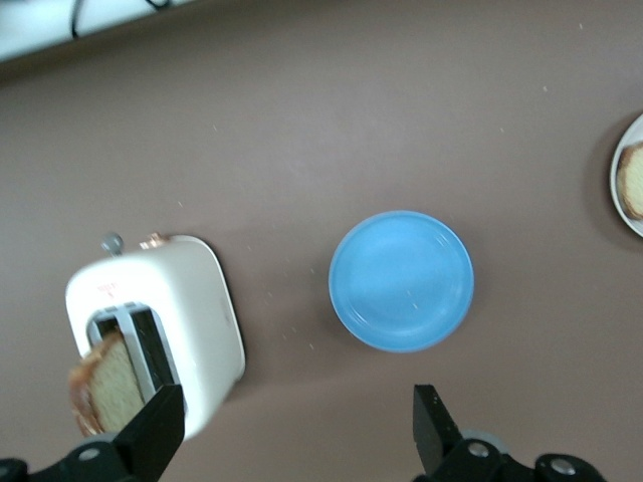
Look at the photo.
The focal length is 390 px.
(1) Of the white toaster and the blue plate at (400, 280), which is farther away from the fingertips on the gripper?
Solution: the blue plate
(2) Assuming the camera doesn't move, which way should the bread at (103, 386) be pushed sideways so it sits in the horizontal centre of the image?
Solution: right
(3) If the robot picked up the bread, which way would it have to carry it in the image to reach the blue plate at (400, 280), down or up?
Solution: up
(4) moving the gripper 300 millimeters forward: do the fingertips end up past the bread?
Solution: yes
